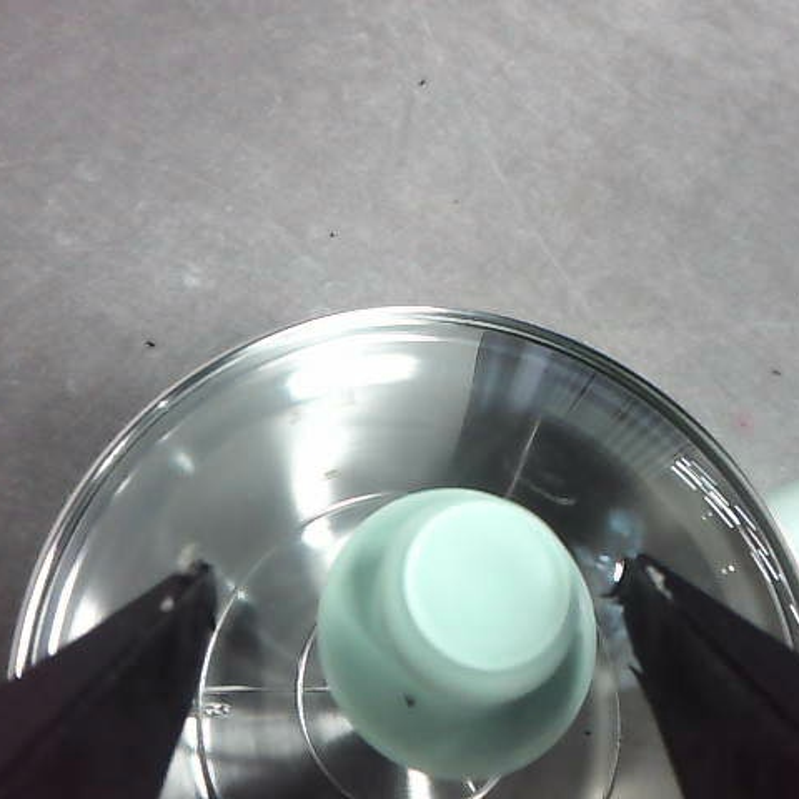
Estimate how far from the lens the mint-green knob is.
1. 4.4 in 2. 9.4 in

1

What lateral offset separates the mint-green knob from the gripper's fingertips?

Right by 0.2 in

